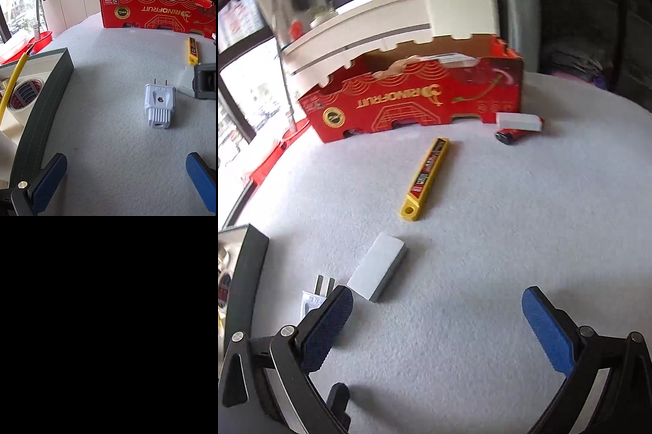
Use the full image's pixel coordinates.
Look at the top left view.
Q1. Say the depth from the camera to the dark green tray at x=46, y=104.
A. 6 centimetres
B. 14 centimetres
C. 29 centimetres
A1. B

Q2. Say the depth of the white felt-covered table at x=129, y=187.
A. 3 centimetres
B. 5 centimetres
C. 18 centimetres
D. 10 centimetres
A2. D

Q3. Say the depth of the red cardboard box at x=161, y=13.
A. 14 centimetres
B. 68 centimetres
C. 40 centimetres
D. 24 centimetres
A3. D

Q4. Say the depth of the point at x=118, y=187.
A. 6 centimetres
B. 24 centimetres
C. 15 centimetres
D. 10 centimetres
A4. D

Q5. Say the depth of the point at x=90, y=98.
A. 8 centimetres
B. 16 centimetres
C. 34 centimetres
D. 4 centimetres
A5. B

